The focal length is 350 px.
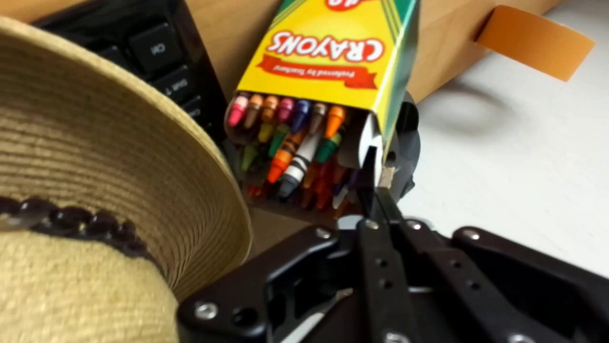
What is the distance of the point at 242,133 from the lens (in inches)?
6.52

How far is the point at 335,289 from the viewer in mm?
124

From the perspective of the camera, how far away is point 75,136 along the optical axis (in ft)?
0.455

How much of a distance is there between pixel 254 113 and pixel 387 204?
71mm

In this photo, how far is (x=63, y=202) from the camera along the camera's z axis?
0.148 metres

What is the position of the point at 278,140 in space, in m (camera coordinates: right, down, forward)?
(-0.013, -0.015, 0.162)

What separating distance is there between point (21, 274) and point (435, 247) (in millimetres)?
131

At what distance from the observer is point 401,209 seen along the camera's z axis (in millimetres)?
395

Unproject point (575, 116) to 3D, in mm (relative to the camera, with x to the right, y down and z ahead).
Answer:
(389, -81, 507)

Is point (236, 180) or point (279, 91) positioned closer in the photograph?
point (279, 91)

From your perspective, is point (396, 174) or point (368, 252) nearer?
point (368, 252)

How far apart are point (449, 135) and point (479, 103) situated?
0.301 ft

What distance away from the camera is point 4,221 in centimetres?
12.1

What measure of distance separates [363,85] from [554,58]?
1.225ft

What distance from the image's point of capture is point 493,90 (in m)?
0.538

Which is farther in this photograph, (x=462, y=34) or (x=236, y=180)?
(x=462, y=34)

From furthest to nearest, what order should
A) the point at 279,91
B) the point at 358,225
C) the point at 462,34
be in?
the point at 462,34 → the point at 279,91 → the point at 358,225

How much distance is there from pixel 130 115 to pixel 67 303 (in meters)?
0.077

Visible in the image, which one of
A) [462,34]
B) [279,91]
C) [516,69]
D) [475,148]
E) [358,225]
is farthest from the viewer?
[516,69]

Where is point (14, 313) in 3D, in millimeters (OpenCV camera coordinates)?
(-84, 40, 101)

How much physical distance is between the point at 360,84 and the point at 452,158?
1.109ft

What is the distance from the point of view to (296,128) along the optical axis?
0.506 ft

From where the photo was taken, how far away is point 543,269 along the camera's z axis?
0.101 meters
